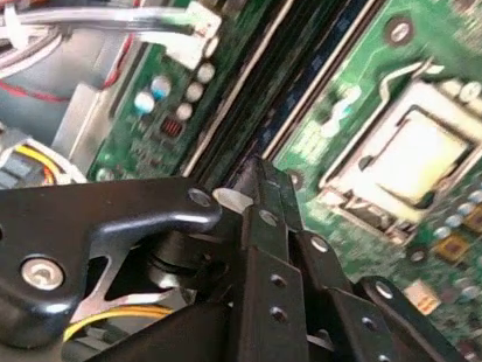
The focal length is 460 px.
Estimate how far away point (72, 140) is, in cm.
21.3
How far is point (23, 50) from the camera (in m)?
0.142
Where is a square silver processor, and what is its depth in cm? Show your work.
Location: (426, 141)
Opposite edges: (353, 220), (457, 102)
Size in pixels = sqrt((457 - 353)**2 + (220 - 102)**2) = 157 px
Actual size ~ 6.6 cm
Distance = focal length * actual size / size in pixels = 460 * 6.6 / 157 = 19.3 cm
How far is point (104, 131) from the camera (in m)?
0.211
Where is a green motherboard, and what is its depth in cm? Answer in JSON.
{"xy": [445, 155], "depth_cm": 19.7}
